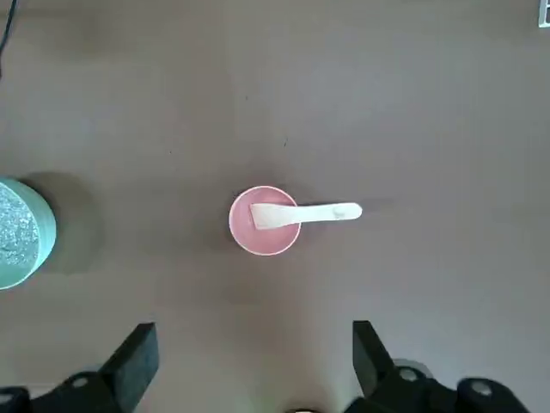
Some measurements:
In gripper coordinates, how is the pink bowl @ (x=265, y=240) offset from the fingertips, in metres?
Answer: Go 0.012 m left, 0.053 m down and 0.430 m forward.
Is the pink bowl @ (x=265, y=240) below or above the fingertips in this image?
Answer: The pink bowl @ (x=265, y=240) appears above the fingertips in the image.
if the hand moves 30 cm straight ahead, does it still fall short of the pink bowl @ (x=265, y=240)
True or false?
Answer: True.
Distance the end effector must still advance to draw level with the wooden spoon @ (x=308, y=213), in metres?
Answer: Close to 0.382 m.
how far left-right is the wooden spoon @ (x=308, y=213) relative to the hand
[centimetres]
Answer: 5.8 cm right.
